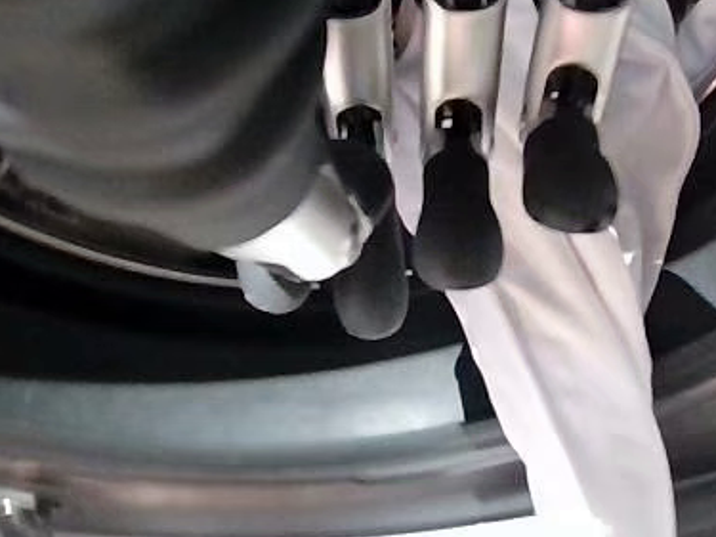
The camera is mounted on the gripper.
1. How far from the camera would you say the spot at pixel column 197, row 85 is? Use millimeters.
61 mm
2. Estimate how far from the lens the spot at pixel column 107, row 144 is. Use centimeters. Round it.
6 cm
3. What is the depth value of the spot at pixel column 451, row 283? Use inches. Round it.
5 in
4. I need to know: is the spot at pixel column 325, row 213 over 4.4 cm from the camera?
yes
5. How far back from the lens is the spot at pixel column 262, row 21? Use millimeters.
63 mm
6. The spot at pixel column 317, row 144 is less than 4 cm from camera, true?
no
